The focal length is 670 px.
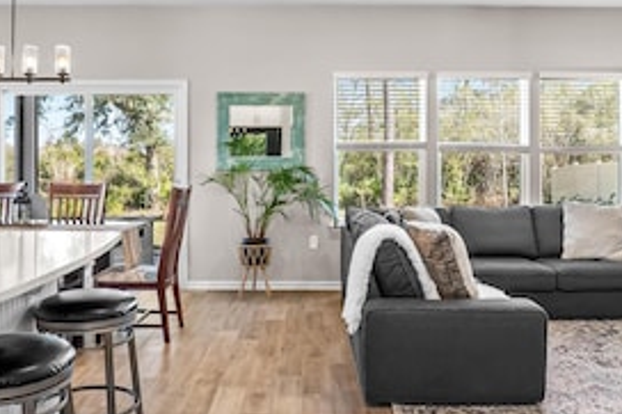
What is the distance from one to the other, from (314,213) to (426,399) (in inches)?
124

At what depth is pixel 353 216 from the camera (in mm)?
4632

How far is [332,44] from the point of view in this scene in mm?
6227

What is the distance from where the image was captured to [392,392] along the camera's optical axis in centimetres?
331

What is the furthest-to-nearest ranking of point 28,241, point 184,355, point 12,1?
1. point 12,1
2. point 184,355
3. point 28,241

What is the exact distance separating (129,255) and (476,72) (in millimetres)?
3580

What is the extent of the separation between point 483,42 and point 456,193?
4.75ft

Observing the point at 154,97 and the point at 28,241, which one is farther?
the point at 154,97

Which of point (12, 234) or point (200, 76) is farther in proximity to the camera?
point (200, 76)

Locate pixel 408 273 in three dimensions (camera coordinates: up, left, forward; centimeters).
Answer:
(-33, -50, 342)

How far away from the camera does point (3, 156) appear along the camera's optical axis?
6.45 meters

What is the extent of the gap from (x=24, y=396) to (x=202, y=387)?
1888 mm

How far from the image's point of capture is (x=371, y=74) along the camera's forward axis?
625 centimetres

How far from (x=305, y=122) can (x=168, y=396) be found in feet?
11.0

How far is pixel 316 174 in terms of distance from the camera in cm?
630

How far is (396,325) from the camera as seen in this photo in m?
3.28

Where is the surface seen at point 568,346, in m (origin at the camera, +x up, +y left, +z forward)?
(-0.90, -1.68, 4.35)

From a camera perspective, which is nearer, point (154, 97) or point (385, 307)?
point (385, 307)

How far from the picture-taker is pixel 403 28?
6.22 meters

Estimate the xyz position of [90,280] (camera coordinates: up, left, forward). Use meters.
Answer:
(-0.39, 1.18, 3.70)

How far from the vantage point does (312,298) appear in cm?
595

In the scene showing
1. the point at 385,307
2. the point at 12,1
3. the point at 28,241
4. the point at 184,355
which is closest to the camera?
the point at 28,241

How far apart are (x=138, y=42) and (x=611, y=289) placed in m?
4.62
